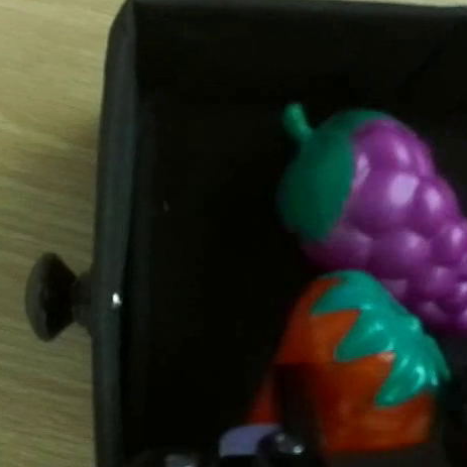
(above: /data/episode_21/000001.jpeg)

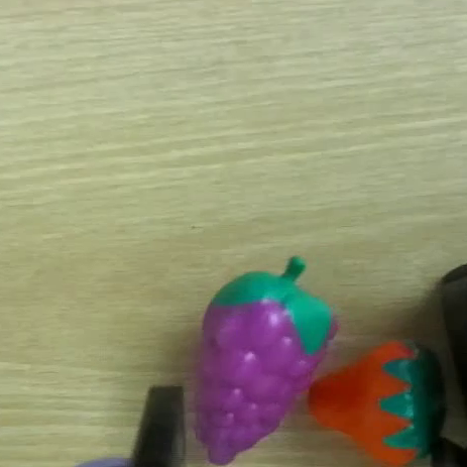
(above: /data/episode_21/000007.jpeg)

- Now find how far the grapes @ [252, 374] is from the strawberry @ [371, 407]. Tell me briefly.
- About 4.5 centimetres apart.
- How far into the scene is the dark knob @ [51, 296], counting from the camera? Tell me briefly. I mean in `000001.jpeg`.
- Roughly 19.7 centimetres.
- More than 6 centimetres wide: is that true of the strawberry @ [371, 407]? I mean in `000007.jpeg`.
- No
